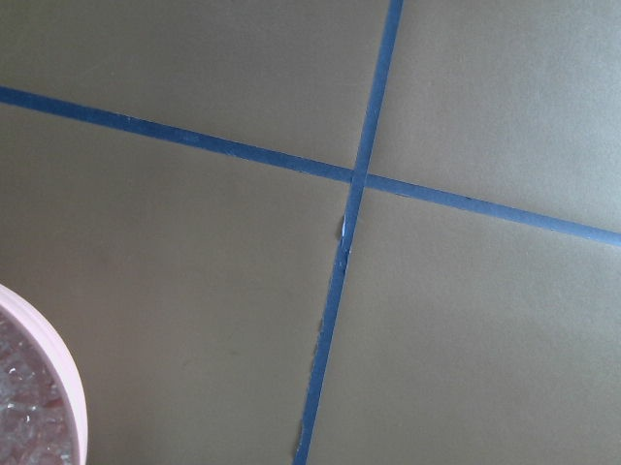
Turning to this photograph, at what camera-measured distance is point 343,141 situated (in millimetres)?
324

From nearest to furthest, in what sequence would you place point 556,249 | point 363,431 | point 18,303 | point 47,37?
point 18,303, point 47,37, point 363,431, point 556,249

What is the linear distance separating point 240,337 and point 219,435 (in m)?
0.070

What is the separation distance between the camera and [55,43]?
284 mm

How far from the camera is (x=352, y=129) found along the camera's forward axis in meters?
0.325

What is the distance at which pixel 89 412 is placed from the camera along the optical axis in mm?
294

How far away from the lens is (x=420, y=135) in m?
0.337

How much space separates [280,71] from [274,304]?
16.4 cm

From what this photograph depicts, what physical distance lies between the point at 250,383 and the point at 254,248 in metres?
0.095

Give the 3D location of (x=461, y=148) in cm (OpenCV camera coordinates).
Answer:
(11.5, -6.3, 34.4)

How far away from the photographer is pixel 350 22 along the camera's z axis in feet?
1.060

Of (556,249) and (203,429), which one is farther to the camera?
(556,249)

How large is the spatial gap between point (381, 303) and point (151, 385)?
0.559ft

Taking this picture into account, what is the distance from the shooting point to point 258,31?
310 mm

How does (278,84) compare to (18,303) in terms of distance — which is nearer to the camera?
(18,303)

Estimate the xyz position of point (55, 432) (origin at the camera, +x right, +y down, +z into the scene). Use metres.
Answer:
(-0.143, 0.113, 0.250)

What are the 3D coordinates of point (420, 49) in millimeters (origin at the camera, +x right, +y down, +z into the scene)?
(81, -135, 334)

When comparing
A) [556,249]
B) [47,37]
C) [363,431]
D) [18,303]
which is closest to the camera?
[18,303]

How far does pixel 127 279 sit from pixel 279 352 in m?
0.115

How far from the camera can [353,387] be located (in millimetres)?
332

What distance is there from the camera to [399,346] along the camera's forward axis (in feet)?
1.110

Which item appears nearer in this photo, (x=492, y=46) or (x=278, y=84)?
(x=278, y=84)

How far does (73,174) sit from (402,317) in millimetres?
249
